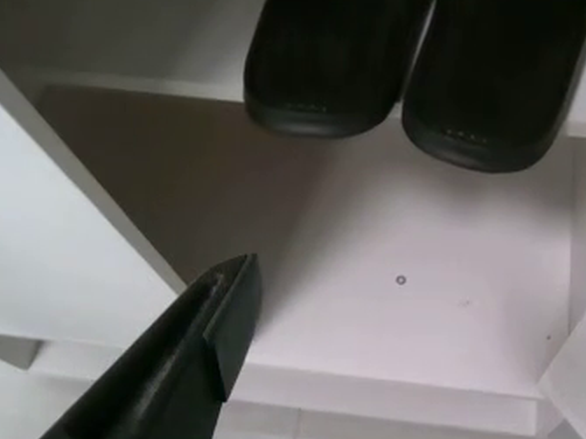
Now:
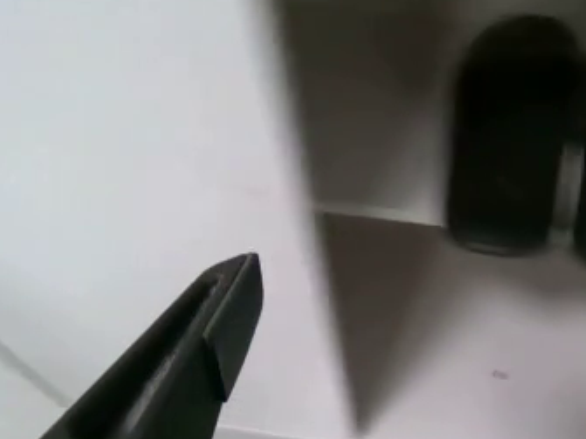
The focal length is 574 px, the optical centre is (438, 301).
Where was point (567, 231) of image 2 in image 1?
[400, 103]
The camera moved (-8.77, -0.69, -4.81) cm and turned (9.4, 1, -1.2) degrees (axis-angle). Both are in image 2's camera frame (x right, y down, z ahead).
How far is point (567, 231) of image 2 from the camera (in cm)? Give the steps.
In image 1: (400, 103)
Lens distortion: small
Corrected for the turn = (400, 103) rotated by (-9.4, -1, 1.2) degrees = (395, 203)
Disparity in x = 395 - 567 = -172 px
Pixels from centre = 395 - 438 = -43 px
Depth = (focal length × move right - pixels from centre × move ahead) / disparity = (574 × (-8.77) - (-43) × (-4.81)) / (-172) = (-5033.98 - 206.83) / (-172) = -5240.81 / (-172) = 30.5 cm
